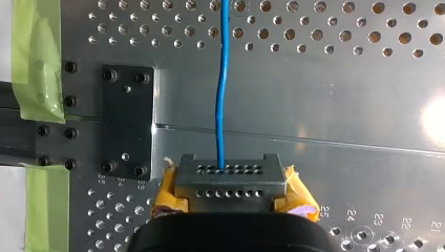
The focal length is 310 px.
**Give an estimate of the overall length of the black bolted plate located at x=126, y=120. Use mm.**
It's 98 millimetres long.

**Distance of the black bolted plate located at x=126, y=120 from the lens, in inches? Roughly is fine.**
I'd estimate 11 inches.

